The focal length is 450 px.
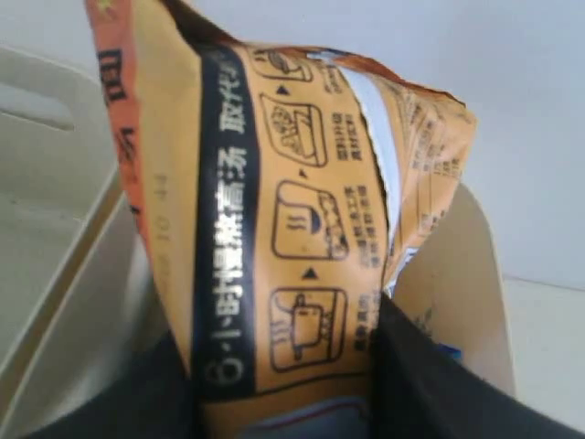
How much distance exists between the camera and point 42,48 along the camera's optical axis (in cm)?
24.0

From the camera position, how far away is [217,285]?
7.0cm

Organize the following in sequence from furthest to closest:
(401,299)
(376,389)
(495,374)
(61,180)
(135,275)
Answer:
1. (61,180)
2. (401,299)
3. (135,275)
4. (495,374)
5. (376,389)

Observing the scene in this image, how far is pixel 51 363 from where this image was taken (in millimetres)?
157

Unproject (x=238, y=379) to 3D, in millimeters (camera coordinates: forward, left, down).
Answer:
(72, 8, 29)

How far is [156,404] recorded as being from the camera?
6.8 cm

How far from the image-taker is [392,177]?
8.5 centimetres

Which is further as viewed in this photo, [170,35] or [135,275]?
[135,275]

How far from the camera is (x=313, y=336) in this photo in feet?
0.250

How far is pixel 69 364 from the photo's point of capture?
6.57 inches

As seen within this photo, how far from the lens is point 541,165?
270mm

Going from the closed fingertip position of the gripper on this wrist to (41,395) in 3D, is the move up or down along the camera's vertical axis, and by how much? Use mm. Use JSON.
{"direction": "down", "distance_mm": 34}

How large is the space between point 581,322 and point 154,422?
16.44 inches

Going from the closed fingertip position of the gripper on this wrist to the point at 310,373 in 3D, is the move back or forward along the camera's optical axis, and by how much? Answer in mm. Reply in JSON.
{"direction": "back", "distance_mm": 43}

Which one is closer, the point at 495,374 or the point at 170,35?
the point at 170,35

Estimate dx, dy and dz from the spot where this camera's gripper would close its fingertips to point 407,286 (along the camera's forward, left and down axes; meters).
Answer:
(0.149, -0.070, 0.020)

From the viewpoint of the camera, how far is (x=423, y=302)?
0.253m

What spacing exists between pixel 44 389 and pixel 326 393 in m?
0.121

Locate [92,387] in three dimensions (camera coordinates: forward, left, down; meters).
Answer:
(0.184, 0.080, 0.075)

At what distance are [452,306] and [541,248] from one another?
16.6 centimetres

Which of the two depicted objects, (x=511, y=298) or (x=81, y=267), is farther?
(x=511, y=298)

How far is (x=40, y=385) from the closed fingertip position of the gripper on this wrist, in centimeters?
9.4

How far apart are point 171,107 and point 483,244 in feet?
0.649

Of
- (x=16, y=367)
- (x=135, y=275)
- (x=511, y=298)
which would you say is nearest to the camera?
(x=16, y=367)

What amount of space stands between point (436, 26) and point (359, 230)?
0.506 ft

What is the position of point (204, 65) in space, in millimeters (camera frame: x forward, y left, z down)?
(69, 13, -20)

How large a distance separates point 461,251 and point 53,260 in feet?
0.899
